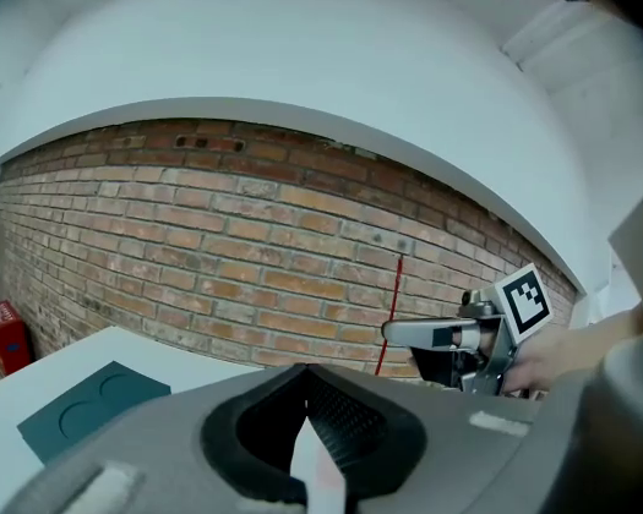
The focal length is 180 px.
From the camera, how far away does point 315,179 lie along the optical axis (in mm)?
502

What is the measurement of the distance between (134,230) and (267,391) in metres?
0.654

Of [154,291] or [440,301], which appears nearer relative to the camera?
[154,291]

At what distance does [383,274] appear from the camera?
0.538m

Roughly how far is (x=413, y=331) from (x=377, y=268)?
1.168 feet

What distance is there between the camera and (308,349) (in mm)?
494

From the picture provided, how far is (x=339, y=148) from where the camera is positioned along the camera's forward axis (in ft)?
1.685

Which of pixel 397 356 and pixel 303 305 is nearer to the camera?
pixel 303 305

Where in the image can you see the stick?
[393, 315]

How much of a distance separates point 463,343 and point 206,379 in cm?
51.8

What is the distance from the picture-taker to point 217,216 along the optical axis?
452mm

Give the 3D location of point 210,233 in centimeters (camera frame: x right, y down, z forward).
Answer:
(-29.9, -7.1, 44.8)

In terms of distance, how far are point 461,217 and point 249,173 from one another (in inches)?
28.10

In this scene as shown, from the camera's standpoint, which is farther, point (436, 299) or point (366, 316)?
point (436, 299)

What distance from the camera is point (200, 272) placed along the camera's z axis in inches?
17.35

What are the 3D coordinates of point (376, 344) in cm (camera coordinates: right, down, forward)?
(17.8, 27.0, 53.5)

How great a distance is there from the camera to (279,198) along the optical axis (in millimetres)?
484

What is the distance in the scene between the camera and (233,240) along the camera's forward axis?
1.511 feet
